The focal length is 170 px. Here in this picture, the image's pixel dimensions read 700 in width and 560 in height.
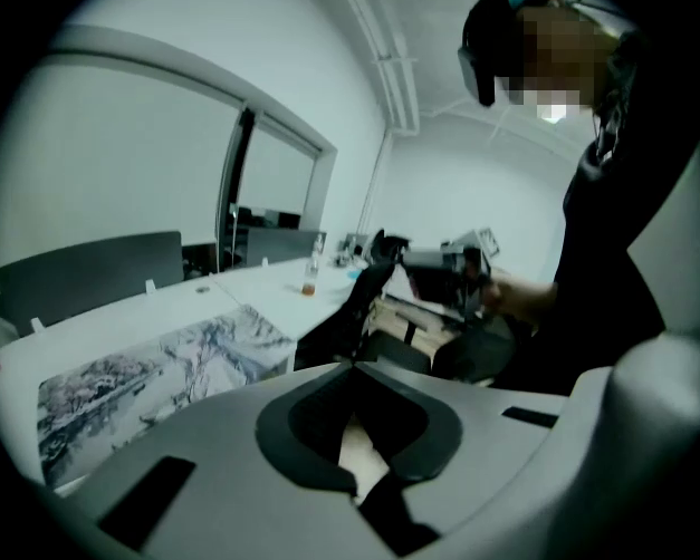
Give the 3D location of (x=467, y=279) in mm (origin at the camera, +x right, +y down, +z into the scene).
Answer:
(182, -1, 232)

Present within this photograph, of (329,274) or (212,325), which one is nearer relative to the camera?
(212,325)

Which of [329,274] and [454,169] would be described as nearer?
[329,274]

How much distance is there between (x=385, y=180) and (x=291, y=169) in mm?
1664

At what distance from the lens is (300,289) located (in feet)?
2.80

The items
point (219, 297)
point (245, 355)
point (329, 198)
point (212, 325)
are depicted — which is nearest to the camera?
point (245, 355)

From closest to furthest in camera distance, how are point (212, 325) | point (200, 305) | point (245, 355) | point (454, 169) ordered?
point (245, 355), point (212, 325), point (200, 305), point (454, 169)

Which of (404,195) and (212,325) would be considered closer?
(212,325)

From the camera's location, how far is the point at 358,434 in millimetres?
843

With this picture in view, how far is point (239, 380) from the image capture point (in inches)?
12.87

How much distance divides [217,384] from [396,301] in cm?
279.9

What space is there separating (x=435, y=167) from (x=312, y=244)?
7.126ft

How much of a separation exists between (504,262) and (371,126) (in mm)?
2599

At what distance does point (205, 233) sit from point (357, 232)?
1941 millimetres

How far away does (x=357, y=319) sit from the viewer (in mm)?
1002

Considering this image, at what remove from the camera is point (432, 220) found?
2.25 m

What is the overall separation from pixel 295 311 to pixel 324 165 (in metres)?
1.34

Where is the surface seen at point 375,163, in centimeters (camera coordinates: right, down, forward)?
(35.9, -164.6, 209.2)

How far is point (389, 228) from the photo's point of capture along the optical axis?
2.50 meters

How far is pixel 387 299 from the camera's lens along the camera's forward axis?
290.6cm

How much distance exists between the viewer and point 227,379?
316mm

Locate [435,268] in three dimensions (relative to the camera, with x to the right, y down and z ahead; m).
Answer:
(0.129, -0.018, 0.237)

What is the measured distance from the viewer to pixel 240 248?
1.07 meters
